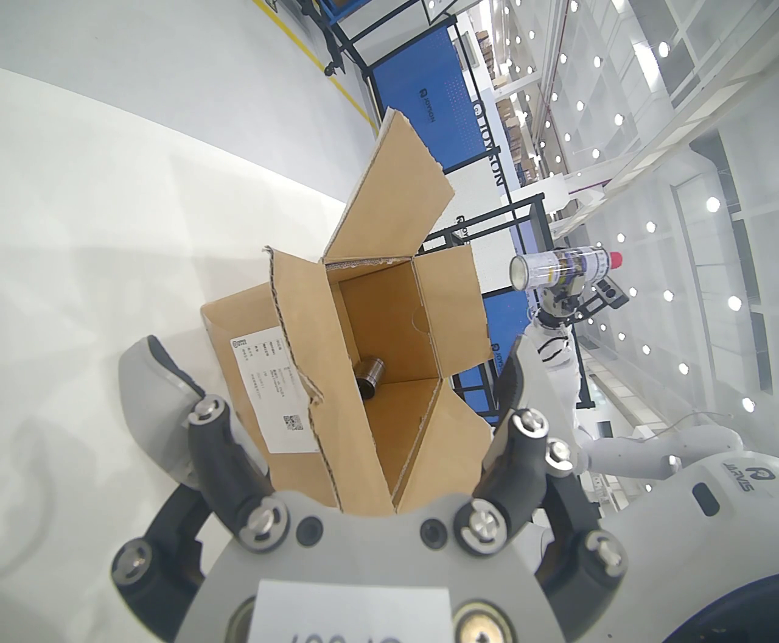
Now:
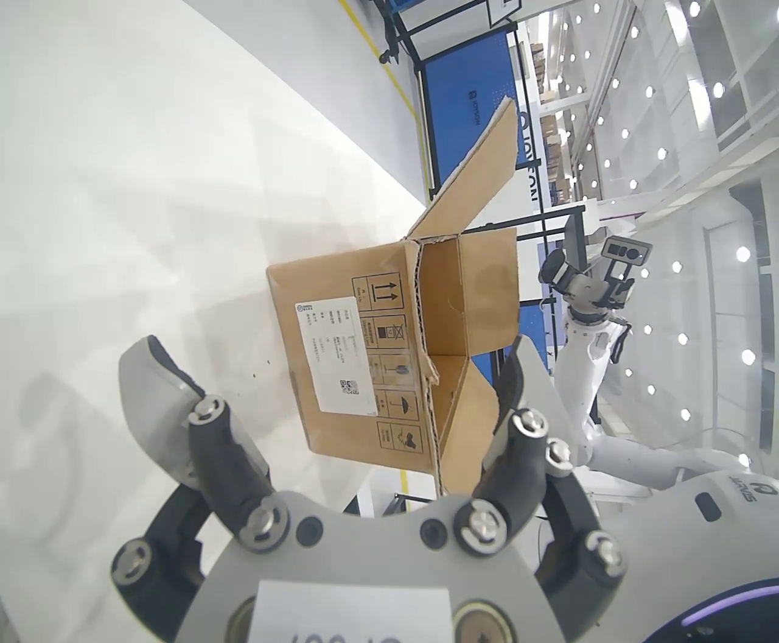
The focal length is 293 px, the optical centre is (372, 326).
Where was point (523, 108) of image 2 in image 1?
[476, 97]
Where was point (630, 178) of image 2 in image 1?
[591, 148]
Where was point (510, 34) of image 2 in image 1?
[450, 28]
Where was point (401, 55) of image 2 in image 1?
[347, 65]
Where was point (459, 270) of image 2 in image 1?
[417, 291]
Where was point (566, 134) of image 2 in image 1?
[523, 115]
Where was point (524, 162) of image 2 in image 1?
[483, 152]
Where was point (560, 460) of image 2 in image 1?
on the gripper
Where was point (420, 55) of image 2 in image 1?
[366, 61]
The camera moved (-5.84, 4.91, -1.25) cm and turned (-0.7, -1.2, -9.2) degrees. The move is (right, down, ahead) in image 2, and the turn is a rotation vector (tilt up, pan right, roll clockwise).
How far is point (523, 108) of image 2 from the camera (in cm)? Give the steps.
In image 1: (476, 97)
Lens distortion: too large to triangulate
Estimated depth ≈ 281.1 cm
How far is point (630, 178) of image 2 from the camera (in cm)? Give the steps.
In image 1: (591, 148)
Lens distortion: too large to triangulate
Estimated depth ≈ 458.3 cm
